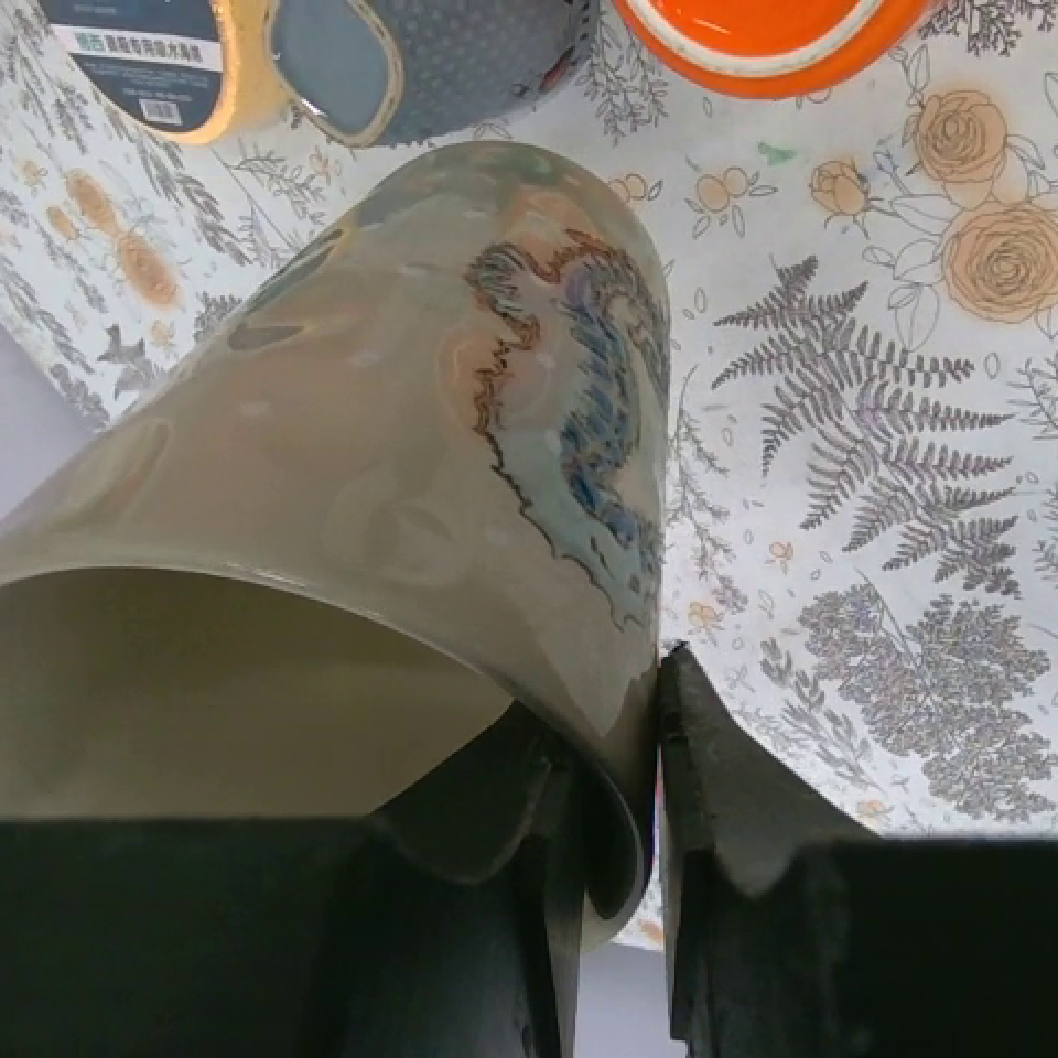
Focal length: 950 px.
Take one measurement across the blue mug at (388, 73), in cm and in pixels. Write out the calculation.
Actual size ≈ 8.8 cm
Edge pixels: (281, 73), (569, 73)
Size in pixels = 569 − 281 = 288 px
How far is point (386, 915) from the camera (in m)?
0.042
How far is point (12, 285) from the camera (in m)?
0.564
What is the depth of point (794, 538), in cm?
40.4
